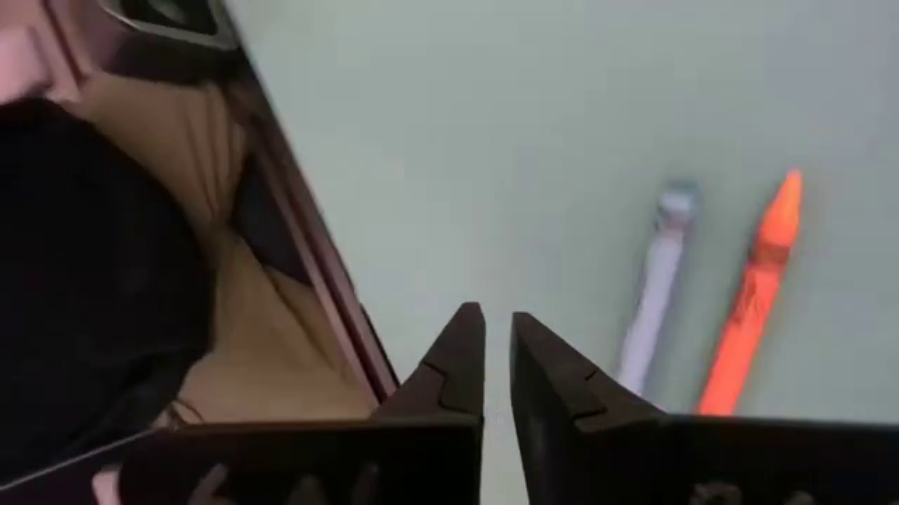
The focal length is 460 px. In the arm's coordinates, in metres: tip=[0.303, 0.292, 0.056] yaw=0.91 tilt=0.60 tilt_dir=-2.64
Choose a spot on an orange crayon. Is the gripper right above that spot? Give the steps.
Orange crayon: pixel (747, 298)
Spot straight below the gripper: (574, 292)
Error right in the picture ≈ 0.050 m
Error up in the picture ≈ 0.004 m
Picture right, in the arm's axes = (cos(yaw), sin(yaw)) = (cos(0.91), sin(0.91)) = (0.614, 0.790)
Picture up, in the arm's axes = (-sin(yaw), cos(yaw)) = (-0.790, 0.614)
Move = error right × picture right + error up × picture up = 0.050 × (0.614, 0.790) + 0.004 × (-0.790, 0.614) = (0.028, 0.042) m
Goal = tip + move = (0.303, 0.292) + (0.028, 0.042) = (0.331, 0.334) m
Length of the move = √(0.028² + 0.042²) = 0.050 m
Lined up (within 0.02 m)? 0.050 ≥ 0.02, so no
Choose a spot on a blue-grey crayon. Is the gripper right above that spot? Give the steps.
Blue-grey crayon: pixel (651, 292)
Spot straight below the gripper: (574, 292)
Error right in the picture ≈ 0.024 m
Error up in the picture ≈ 0.003 m
Picture right, in the arm's axes = (cos(yaw), sin(yaw)) = (cos(0.91), sin(0.91)) = (0.614, 0.790)
Picture up, in the arm's axes = (-sin(yaw), cos(yaw)) = (-0.790, 0.614)
Move = error right × picture right + error up × picture up = 0.024 × (0.614, 0.790) + 0.003 × (-0.790, 0.614) = (0.012, 0.021) m
Goal = tip + move = (0.303, 0.292) + (0.012, 0.021) = (0.315, 0.313) m
Length of the move = √(0.012² + 0.021²) = 0.024 m
Lined up (within 0.02 m)? 0.024 ≥ 0.02, so no
